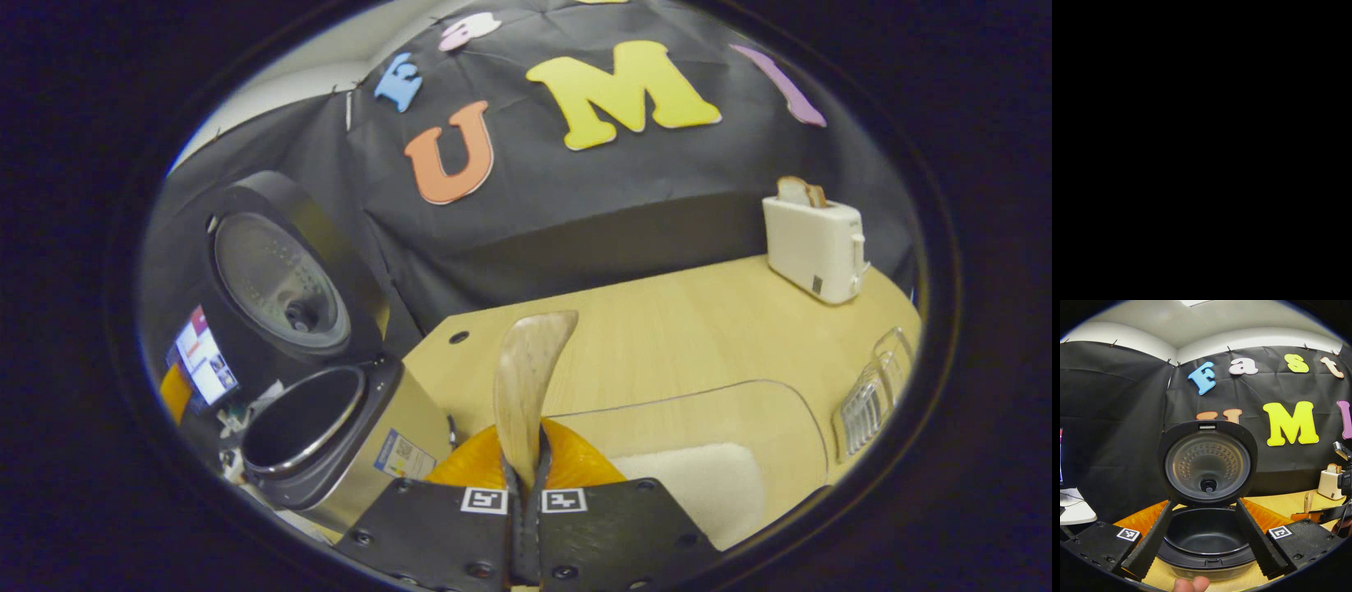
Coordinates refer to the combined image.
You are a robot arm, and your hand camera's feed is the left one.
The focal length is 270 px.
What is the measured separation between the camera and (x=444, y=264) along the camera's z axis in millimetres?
836

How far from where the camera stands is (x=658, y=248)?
544 mm

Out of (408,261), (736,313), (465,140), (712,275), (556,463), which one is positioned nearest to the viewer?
(556,463)

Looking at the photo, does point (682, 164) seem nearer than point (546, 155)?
Yes

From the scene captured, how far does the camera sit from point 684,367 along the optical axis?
30.6cm

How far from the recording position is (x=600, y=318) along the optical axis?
0.509 metres

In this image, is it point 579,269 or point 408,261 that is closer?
point 579,269

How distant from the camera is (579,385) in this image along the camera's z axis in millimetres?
362

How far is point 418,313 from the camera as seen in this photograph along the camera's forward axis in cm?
106.9

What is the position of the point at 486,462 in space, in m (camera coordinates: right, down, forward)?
(-0.015, 0.066, 0.096)

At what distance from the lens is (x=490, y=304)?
2.838 feet

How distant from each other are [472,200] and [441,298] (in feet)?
1.445

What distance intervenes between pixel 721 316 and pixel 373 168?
114.4 centimetres

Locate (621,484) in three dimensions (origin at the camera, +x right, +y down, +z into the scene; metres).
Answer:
(0.032, 0.061, 0.068)

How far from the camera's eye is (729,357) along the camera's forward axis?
279mm

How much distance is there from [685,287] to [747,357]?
10.21 inches

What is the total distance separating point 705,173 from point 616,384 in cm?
50.9
